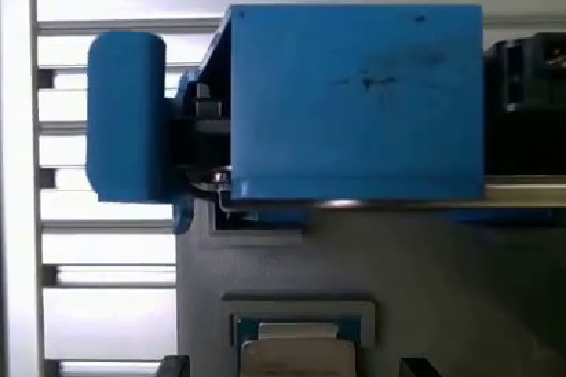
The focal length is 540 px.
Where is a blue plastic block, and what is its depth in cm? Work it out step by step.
Pixel: (128, 108)
Edge pixels: (128, 32), (128, 201)
Apparent size = 201 - 32 = 169 px
Physical size ~ 1.5 cm
Depth = focal length * physical size / apparent size = 540 * 1.5 / 169 = 4.8 cm
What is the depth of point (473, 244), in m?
0.20
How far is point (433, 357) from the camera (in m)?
0.21
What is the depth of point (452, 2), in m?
0.21
